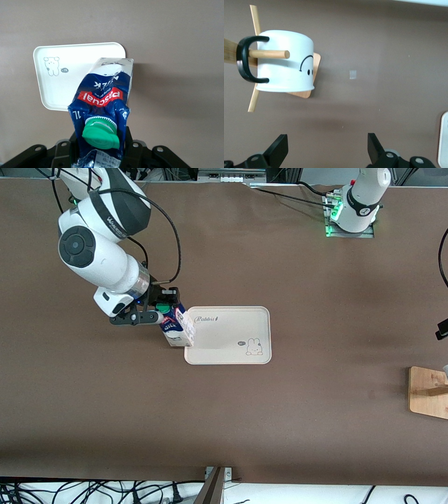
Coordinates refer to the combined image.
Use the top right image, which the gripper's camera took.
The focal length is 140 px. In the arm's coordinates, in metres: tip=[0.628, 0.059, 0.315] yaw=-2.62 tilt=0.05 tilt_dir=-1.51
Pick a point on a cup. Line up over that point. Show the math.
Cup: at (285, 67)
Going straight down, the gripper lands at: (332, 98)
Offset right in the picture ≈ -0.061 m
Offset up in the picture ≈ 0.089 m
Picture right, in the arm's axes = (cos(yaw), sin(yaw)) = (cos(-2.62), sin(-2.62)) = (-0.867, -0.498)
Picture up, in the arm's axes = (-sin(yaw), cos(yaw)) = (0.498, -0.867)
Move = offset right × picture right + offset up × picture up = -0.061 × (-0.867, -0.498) + 0.089 × (0.498, -0.867) = (0.097, -0.047) m
Goal = tip + move = (0.628, 0.059) + (0.097, -0.047) = (0.725, 0.012) m
Length of the move = √(0.097² + (-0.047)²) = 0.108 m
Already lined up (within 0.02 m)? 0.108 ≥ 0.02, so no
